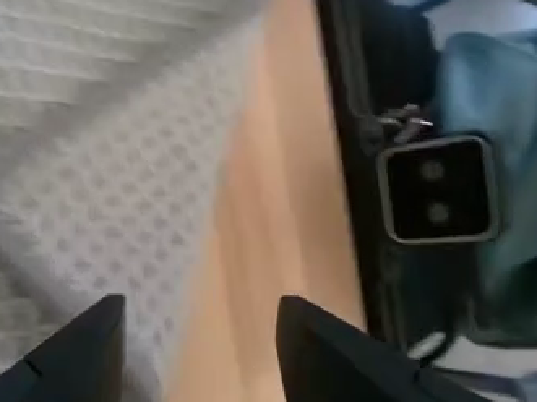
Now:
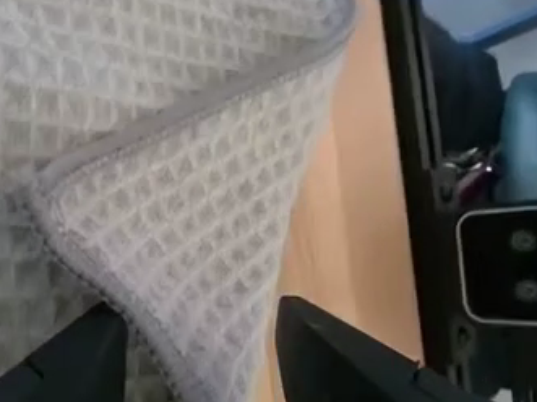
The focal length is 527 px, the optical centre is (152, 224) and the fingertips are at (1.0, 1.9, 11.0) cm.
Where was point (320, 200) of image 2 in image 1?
[261, 145]
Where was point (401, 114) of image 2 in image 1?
[331, 68]
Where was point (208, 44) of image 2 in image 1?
[142, 21]
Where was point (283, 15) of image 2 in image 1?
out of view
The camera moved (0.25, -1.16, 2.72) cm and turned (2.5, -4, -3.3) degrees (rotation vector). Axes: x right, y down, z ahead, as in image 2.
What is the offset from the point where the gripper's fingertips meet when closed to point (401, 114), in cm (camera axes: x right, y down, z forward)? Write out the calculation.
Same point in image 1: (331, 68)
Lens distortion: small
Corrected for the turn = (331, 68) rotated by (-2.5, 4, 3.3) degrees = (379, 101)
Shift in x = 379 − 401 = -22 px
Pixels from centre = 379 − 152 = 227 px
Depth = (focal length × move right − pixels from centre × move ahead) ÷ shift = (527 × 0.25 − 227 × 2.72) ÷ (-22) = (131.75 − 617.44) ÷ (-22) = -485.69 ÷ (-22) = 22.1 cm
Right of the camera = (x − centre x) × depth ÷ focal length = (401 − 152) × 22.1 ÷ 527 = 10.4 cm
Down from the camera = (y − centre y) × depth ÷ focal length = (114 − 224) × 22.1 ÷ 527 = -4.6 cm
From the fingertips = (right, down, depth) − fingertips = (10.4, -4.6, 22.1) − (1.0, 1.9, 11.0) = (9.4, -6.5, 11.1) cm
Between the fingers? no
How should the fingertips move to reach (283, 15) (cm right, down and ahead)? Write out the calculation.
Same point in image 1: out of view, so can't triangulate
Depth by eye ≈ 15.9 cm
Right of the camera = (x − centre x) × depth ÷ focal length = (283 − 152) × 15.9 ÷ 527 = 4.0 cm
Down from the camera = (y − centre y) × depth ÷ focal length = (15 − 224) × 15.9 ÷ 527 = -6.3 cm
From the fingertips = (right, down, depth) − fingertips = (4.0, -6.3, 15.9) − (1.0, 1.9, 11.0) = (3.0, -8.2, 4.9) cm
Between the fingers? no
